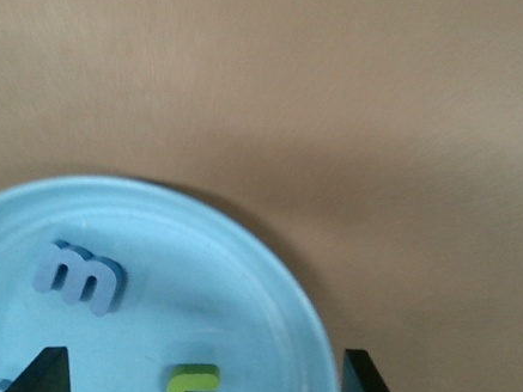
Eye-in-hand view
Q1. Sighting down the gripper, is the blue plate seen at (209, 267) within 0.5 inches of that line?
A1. no

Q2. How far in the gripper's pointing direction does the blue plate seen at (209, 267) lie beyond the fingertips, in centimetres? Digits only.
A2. 4.3

